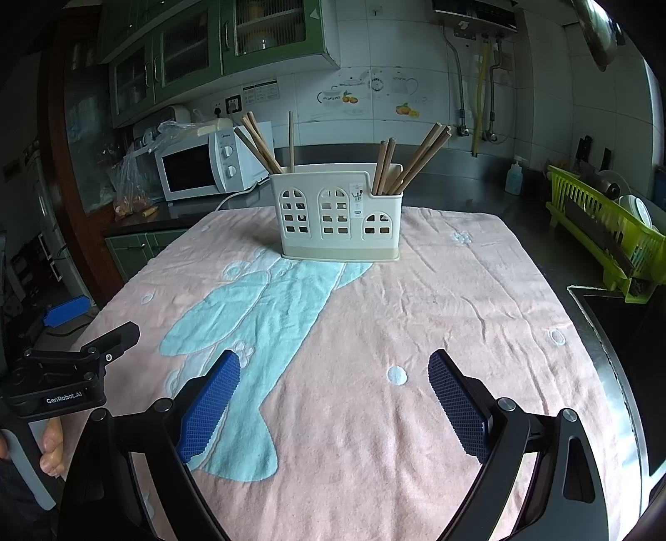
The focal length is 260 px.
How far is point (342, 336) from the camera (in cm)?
28.2
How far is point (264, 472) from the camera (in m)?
0.16
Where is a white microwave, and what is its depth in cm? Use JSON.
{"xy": [209, 164], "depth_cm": 78.8}
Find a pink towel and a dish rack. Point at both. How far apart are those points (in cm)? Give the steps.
Pink towel: at (373, 461), depth ≈ 16.8 cm
Dish rack: at (329, 214), depth ≈ 36.5 cm
Gap across the image ≈ 24.5 cm
Depth gap = 36.5 − 16.8 = 19.7 cm
Distance = √(gap across the image² + depth gap²) = √(24.5² + 19.7²) = 31.4 cm
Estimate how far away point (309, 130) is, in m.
0.99
